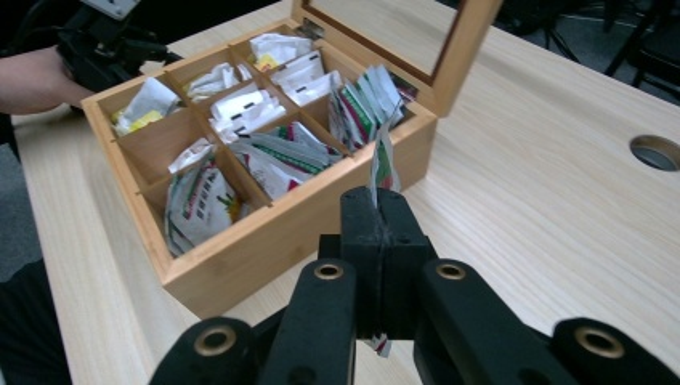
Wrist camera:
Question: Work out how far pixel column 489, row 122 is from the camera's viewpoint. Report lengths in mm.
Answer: 380 millimeters.

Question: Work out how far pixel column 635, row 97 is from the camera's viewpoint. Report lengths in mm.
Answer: 394 millimeters.

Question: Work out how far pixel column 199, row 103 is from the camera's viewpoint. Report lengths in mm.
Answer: 308 millimeters.

